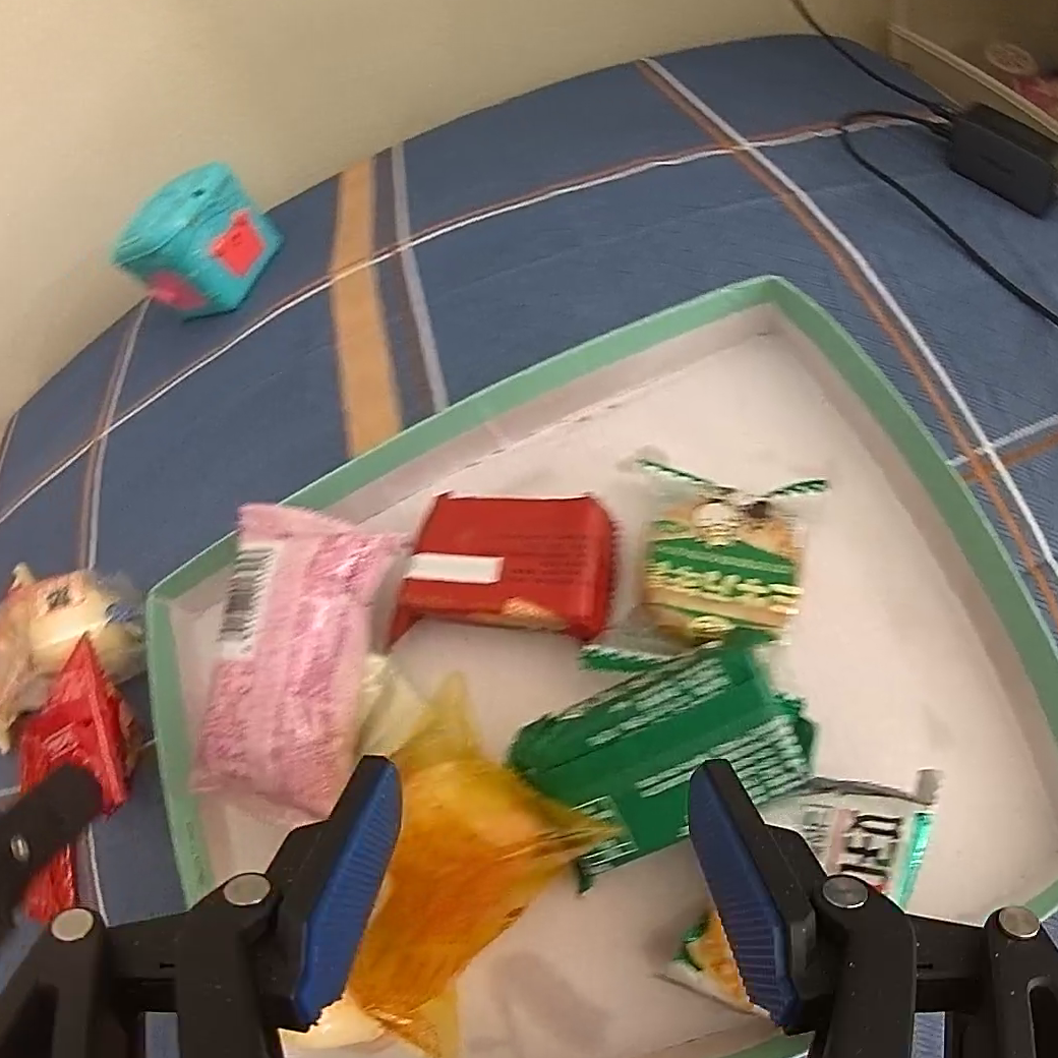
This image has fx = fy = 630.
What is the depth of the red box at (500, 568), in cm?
20.2
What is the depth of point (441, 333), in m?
0.268
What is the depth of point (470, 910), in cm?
14.7
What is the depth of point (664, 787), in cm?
15.0
